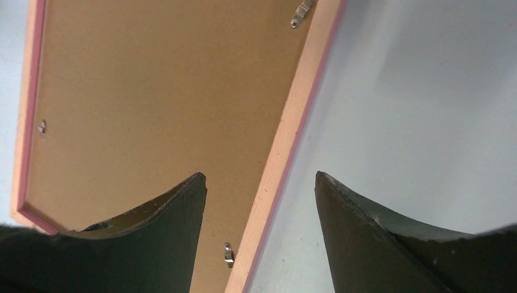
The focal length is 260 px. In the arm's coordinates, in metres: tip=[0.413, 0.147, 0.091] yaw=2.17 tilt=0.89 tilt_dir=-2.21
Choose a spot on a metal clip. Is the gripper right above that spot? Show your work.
Metal clip: at (228, 253)
Where the gripper would land: (288, 163)
Offset right in the image ≈ -0.061 m
Offset up in the image ≈ -0.090 m
Image right, in the arm's axes = (cos(yaw), sin(yaw)) = (cos(2.17), sin(2.17)) = (-0.564, 0.826)
Image up, in the arm's axes = (-sin(yaw), cos(yaw)) = (-0.826, -0.564)
Move = offset right * image right + offset up * image up = -0.061 * (-0.564, 0.826) + (-0.090) * (-0.826, -0.564) = (0.109, 0.000) m
Goal = tip + move = (0.413, 0.147) + (0.109, 0.000) = (0.522, 0.147) m
Length of the move = sqrt(0.109^2 + 0.000^2) = 0.109 m
Lined up (within 0.02 m)? 0.109 >= 0.02, so no
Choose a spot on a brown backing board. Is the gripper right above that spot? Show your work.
Brown backing board: at (167, 73)
Where the gripper would land: (288, 163)
Offset right in the image ≈ -0.124 m
Offset up in the image ≈ 0.084 m
Image right, in the arm's axes = (cos(yaw), sin(yaw)) = (cos(2.17), sin(2.17)) = (-0.564, 0.826)
Image up, in the arm's axes = (-sin(yaw), cos(yaw)) = (-0.826, -0.564)
Move = offset right * image right + offset up * image up = -0.124 * (-0.564, 0.826) + 0.084 * (-0.826, -0.564) = (0.001, -0.150) m
Goal = tip + move = (0.413, 0.147) + (0.001, -0.150) = (0.414, -0.003) m
Length of the move = sqrt(0.001^2 + (-0.150)^2) = 0.150 m
Lined up (within 0.02 m)? 0.150 >= 0.02, so no
